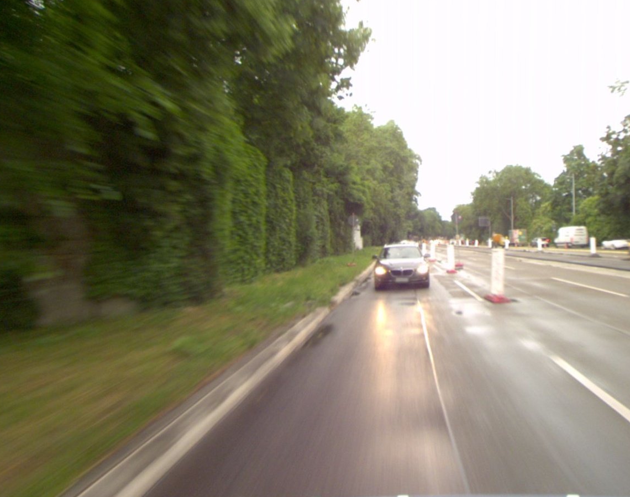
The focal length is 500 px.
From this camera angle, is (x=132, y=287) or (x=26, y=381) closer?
(x=26, y=381)

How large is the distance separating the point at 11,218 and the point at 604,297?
13.0 m

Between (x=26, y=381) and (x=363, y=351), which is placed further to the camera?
(x=363, y=351)

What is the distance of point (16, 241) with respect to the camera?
9.29m

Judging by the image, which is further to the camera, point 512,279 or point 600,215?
point 600,215

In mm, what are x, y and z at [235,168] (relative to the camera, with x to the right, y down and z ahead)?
(-1645, -1773, 11651)

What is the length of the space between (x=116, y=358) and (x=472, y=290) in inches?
445

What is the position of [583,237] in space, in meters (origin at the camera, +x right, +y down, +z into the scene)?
(30.91, -1.30, 53.24)

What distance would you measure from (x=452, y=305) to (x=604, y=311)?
3.64 metres

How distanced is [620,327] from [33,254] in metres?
10.3

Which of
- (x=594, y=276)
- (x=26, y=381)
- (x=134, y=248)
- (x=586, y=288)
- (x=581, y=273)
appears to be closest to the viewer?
(x=26, y=381)

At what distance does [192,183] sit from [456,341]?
604 cm

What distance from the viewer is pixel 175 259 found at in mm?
10716

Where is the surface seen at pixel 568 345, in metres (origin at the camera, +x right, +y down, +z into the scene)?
(3.98, 1.51, 7.27)

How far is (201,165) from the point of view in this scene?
406 inches

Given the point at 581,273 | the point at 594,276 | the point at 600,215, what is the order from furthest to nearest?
the point at 600,215 > the point at 581,273 > the point at 594,276

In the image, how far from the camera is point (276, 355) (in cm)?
710

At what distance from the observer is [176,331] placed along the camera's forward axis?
9.16 metres

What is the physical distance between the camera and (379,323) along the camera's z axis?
1004cm

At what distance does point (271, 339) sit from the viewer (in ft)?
27.4

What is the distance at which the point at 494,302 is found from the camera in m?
11.8

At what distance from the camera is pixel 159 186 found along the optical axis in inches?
398

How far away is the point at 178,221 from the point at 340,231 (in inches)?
1145
